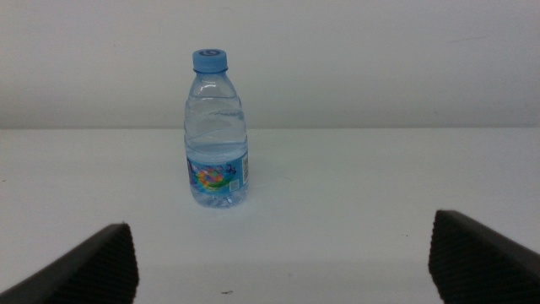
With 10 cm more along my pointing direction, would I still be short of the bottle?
yep

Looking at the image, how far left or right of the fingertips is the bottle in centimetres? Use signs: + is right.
-5.8

